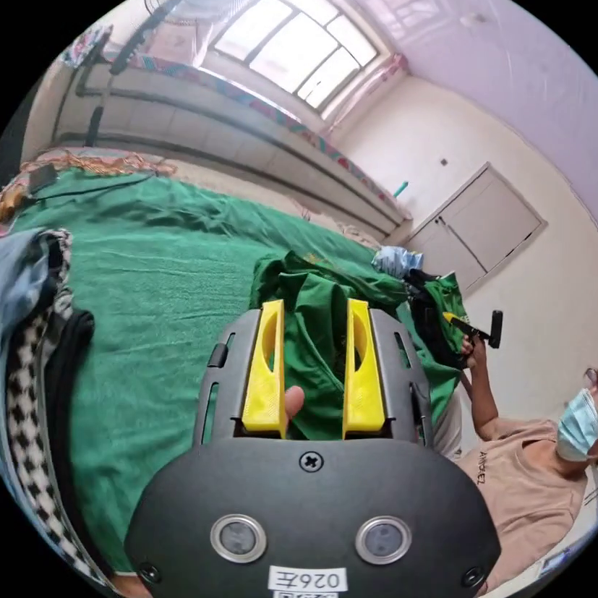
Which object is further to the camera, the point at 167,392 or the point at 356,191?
the point at 356,191

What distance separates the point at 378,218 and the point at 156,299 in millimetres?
2964

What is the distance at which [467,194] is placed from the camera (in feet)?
7.09

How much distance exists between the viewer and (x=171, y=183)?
1.835ft

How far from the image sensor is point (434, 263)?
2674mm

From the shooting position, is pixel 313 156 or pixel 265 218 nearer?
pixel 265 218

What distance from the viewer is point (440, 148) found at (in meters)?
2.29

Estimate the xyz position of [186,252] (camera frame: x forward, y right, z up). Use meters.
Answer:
(0.460, -0.280, 0.115)

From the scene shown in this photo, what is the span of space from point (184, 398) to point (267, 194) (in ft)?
3.32

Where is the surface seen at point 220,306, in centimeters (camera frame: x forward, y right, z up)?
(42.5, -17.1, -1.6)

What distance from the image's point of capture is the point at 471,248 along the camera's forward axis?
2246mm

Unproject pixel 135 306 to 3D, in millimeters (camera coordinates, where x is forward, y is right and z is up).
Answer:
(311, -304, -11)

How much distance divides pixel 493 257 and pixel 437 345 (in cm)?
241.0

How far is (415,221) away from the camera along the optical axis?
282.3cm

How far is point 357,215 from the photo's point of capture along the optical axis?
2.44m

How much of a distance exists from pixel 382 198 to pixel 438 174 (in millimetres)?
1331

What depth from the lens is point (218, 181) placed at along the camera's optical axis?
78.4 cm

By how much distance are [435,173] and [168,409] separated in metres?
3.91

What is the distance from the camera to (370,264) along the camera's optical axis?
1202 millimetres

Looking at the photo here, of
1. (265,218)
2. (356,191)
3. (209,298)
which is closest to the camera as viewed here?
(209,298)

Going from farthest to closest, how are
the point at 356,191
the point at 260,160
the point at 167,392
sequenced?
the point at 356,191
the point at 260,160
the point at 167,392

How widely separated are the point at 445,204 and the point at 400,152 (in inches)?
49.62

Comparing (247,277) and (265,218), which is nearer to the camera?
(247,277)
